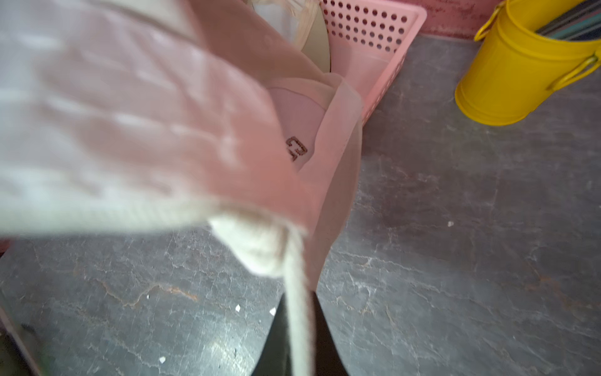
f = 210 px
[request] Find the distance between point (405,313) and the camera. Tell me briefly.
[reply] Somewhere near 0.238 meters.
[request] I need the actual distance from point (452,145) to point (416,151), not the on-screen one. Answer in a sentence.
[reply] I'd say 0.046 meters.
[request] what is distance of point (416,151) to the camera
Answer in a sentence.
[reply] The depth is 0.298 meters.
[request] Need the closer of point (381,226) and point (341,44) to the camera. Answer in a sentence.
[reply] Point (381,226) is nearer the lens.
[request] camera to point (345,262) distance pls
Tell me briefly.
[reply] Roughly 0.269 meters from the viewpoint.
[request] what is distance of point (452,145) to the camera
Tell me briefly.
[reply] Maybe 0.290 meters.
